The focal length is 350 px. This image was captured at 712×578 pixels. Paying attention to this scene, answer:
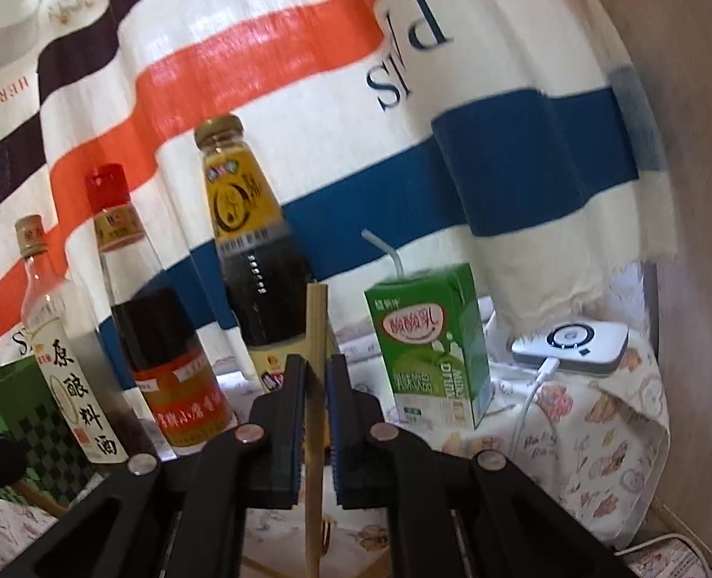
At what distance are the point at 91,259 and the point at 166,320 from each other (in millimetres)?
91

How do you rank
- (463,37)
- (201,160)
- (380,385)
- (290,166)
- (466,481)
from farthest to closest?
(380,385)
(290,166)
(201,160)
(463,37)
(466,481)

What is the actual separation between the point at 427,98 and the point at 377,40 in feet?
0.318

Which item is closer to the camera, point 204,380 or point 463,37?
point 463,37

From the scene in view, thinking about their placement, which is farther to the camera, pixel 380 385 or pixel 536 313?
pixel 380 385

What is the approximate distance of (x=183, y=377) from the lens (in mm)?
223

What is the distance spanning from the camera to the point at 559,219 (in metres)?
0.147

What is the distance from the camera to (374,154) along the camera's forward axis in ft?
0.772

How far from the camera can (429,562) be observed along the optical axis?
0.044m

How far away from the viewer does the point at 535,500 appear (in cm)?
5.7

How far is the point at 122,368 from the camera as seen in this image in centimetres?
25.0

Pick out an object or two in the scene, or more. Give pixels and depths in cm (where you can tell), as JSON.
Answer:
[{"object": "cable", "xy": [533, 395]}, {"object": "striped curtain", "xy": [259, 32], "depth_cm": 19.5}]

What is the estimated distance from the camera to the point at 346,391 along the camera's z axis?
10.0 centimetres

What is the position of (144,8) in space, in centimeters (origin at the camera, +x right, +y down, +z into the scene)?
(-15.6, -21.8, 16.5)

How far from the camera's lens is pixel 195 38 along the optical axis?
0.184 meters

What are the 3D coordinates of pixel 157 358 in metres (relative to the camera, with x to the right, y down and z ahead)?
(-0.139, 0.051, 0.214)

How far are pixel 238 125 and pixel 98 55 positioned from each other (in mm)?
190

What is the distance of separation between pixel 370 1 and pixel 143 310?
250 mm
